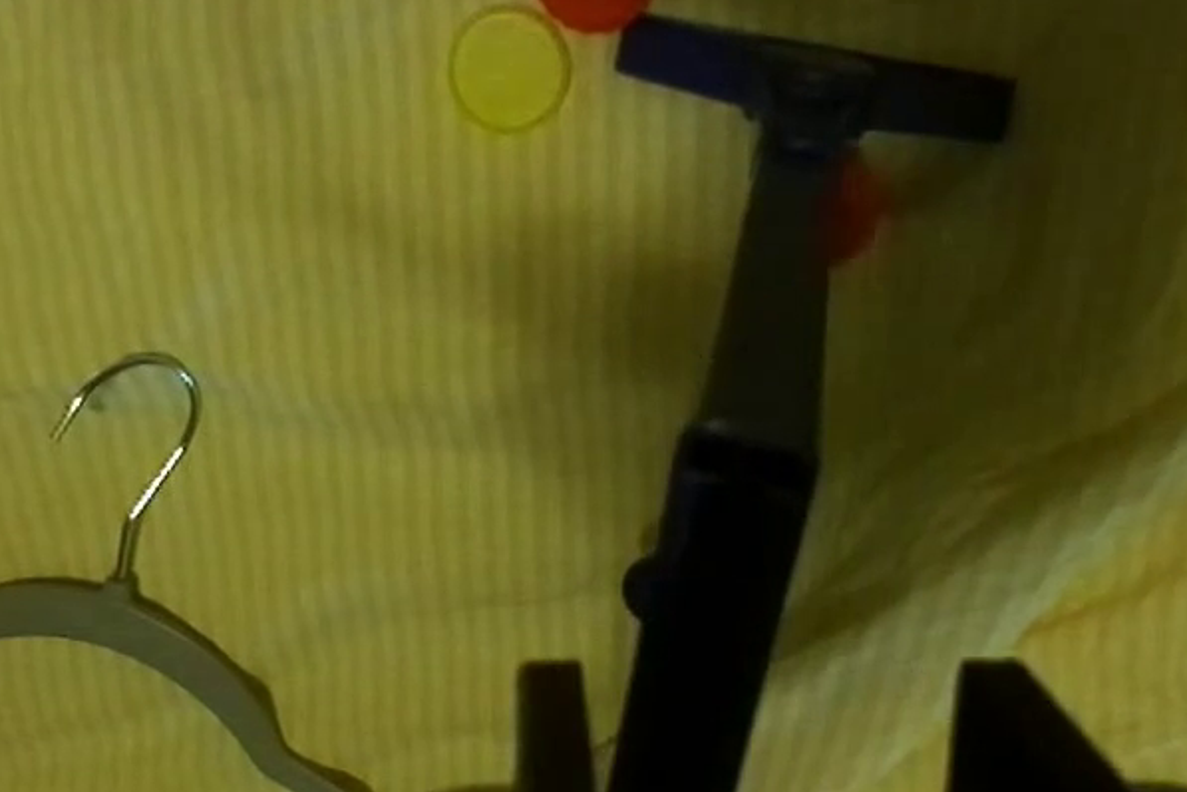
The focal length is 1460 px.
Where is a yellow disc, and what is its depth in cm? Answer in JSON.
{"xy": [509, 68], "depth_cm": 38.0}
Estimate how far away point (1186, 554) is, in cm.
41.8
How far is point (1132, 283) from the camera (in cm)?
36.1
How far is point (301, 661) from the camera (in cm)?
47.7
